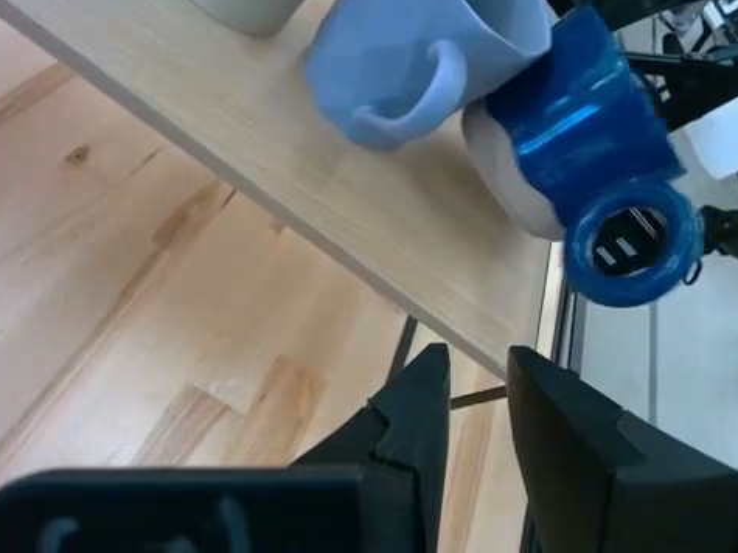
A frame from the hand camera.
- axial distance tip to the mug near (410, 53): 14.4 centimeters
- the mug near (410, 53) lateral position vs fingertips: 2.1 centimeters to the left
